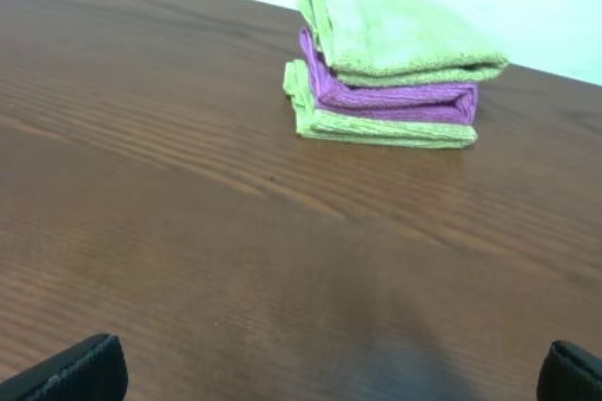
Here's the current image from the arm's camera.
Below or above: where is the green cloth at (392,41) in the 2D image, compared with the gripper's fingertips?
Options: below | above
above
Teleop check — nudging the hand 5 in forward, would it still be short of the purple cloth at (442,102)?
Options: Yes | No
Yes
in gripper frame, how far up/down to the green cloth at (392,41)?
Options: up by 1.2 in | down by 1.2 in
up by 1.2 in
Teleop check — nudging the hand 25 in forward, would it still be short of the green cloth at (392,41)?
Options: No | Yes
No
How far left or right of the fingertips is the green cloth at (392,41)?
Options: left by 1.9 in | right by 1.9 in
right by 1.9 in
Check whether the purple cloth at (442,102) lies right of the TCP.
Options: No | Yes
Yes
